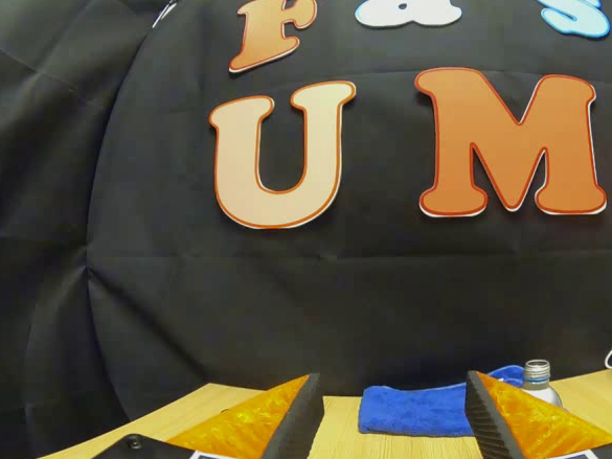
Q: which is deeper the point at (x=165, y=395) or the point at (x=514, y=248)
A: point at (x=165, y=395)
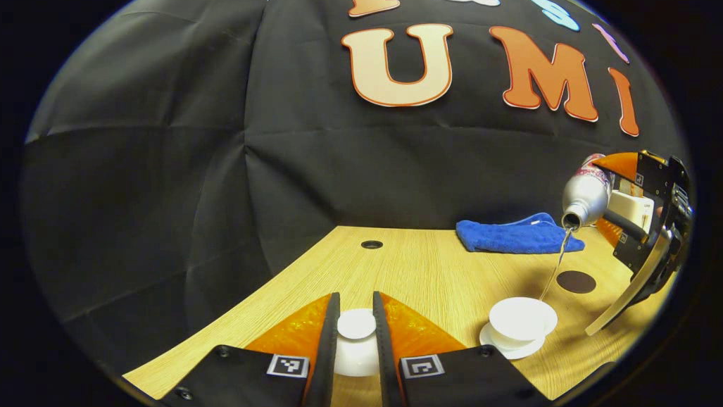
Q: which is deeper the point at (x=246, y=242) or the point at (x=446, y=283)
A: point at (x=246, y=242)
